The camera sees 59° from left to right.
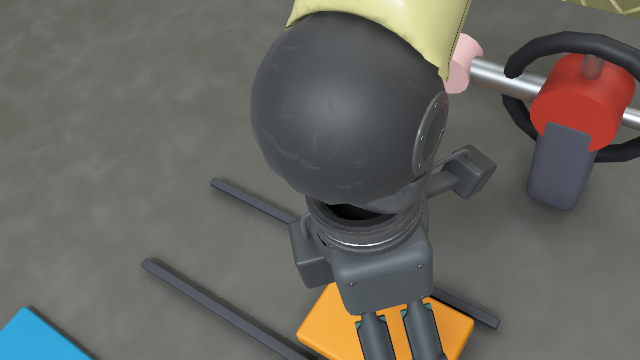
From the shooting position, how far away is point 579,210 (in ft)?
1.814

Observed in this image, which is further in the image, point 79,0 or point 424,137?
point 79,0

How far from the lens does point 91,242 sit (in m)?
0.631

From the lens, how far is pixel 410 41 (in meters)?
0.220

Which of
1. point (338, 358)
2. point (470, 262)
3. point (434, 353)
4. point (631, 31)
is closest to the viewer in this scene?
point (434, 353)

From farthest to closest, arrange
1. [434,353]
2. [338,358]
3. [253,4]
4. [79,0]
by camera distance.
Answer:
[79,0]
[253,4]
[338,358]
[434,353]

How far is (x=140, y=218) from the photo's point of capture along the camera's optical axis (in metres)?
0.639

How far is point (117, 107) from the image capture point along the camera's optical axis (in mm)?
752

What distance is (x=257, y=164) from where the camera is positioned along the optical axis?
0.655m

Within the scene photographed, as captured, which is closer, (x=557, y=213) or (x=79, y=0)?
(x=557, y=213)

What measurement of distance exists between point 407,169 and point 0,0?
0.974m

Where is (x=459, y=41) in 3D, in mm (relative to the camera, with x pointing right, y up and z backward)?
(123, 123, -499)

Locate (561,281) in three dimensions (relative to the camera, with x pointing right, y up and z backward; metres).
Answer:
(0.221, -0.093, -0.516)

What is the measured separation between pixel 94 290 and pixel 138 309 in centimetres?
6.0

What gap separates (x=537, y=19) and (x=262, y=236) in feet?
1.451

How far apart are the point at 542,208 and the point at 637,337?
142mm

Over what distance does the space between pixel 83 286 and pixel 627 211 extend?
55.8 cm

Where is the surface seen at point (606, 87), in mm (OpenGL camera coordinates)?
(220, 71, -433)

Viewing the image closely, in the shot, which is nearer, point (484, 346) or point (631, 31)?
point (484, 346)

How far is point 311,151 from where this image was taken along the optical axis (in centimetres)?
21.9

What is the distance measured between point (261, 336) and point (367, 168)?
343mm

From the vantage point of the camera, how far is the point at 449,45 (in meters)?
0.232

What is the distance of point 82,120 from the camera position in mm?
749
